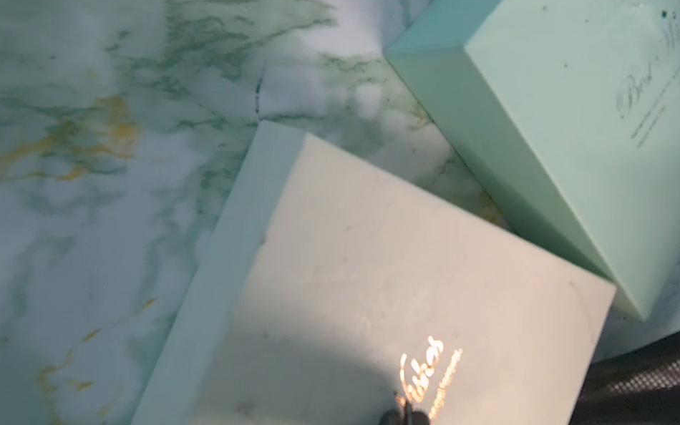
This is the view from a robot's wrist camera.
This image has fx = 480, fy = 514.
### From this vantage point, how far off is the surface at x=207, y=71? Answer in a sentence.
From the lens, the surface at x=207, y=71 is about 10.7 centimeters away.

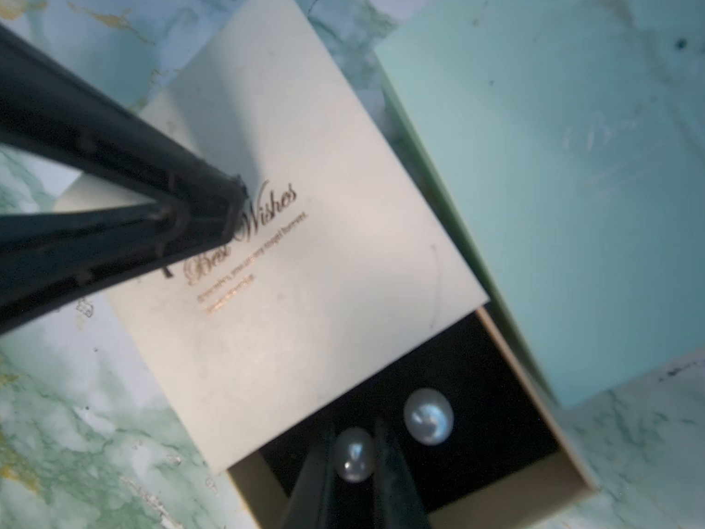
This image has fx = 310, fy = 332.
### From this vantage point, how far off is the surface at x=95, y=253? Answer in a sentence.
From the lens, the surface at x=95, y=253 is about 6.1 centimeters away.

